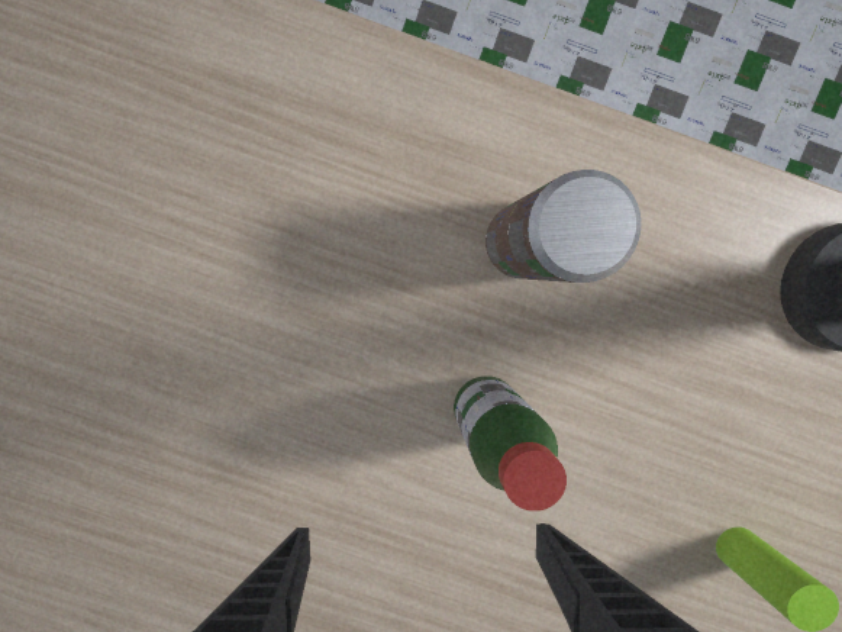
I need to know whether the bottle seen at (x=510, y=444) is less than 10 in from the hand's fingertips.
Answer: Yes
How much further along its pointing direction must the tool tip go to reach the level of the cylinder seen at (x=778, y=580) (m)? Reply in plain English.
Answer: The forward offset of the cylinder seen at (x=778, y=580) from the gripper's fingertips along the approach axis is 0.166 m.
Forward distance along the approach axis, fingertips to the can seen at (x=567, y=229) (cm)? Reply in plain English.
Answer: Along where the gripper points, the separation between its tips and the can seen at (x=567, y=229) is 10.6 cm.
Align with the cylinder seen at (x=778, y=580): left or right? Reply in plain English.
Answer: Relative to the end effector, the cylinder seen at (x=778, y=580) falls on the right.
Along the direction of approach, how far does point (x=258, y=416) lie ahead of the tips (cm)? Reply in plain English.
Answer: The approach-axis offset between the TCP and point (x=258, y=416) is 23.8 cm.
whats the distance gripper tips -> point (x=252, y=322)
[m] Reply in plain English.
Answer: The gap between the jaw tips and point (x=252, y=322) is about 0.266 m.
